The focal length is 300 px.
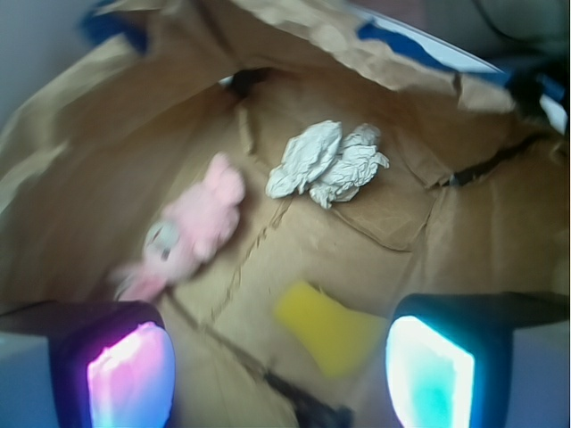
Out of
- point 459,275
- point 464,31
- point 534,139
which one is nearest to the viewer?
point 534,139

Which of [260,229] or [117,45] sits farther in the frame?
[260,229]

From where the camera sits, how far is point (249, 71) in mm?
198

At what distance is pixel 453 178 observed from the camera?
170mm

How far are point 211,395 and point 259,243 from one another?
0.098 m

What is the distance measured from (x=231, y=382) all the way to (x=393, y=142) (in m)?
0.184

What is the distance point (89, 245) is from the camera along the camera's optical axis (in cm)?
17.9

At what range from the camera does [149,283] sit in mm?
178

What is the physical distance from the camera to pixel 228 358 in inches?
7.00

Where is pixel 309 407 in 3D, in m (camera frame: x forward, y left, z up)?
(0.170, -0.022, -0.112)

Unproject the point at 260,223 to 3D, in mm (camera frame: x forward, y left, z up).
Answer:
(196, 7, -3)

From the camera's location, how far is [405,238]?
0.598ft

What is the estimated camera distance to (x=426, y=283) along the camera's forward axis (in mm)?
175

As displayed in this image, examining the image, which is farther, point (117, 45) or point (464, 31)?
point (464, 31)

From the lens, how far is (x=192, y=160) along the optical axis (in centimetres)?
20.6

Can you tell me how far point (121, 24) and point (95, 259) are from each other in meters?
0.138

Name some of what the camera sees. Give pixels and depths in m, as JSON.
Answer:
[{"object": "pink plush bunny", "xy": [192, 223], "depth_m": 0.170}, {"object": "white paper", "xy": [326, 163], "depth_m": 0.150}, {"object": "yellow sponge", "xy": [330, 325], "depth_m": 0.155}]

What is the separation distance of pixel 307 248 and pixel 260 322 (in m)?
0.055
